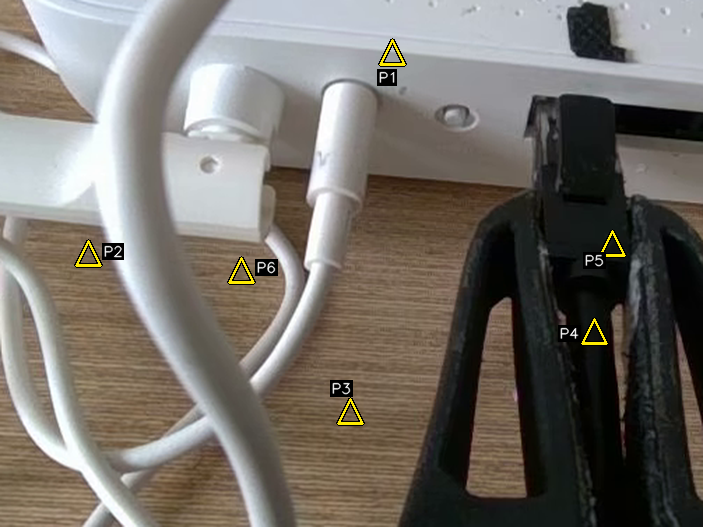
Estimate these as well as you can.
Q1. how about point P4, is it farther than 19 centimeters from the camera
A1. no

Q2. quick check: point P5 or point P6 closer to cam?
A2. point P5

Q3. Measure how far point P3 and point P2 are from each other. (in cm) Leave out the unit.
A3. 4.8

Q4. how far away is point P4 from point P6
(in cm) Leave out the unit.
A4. 6.4

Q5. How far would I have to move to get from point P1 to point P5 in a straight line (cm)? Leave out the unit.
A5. 4.3

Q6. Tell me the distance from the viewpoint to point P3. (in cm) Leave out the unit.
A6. 13.8

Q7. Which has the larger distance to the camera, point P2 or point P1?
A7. point P2

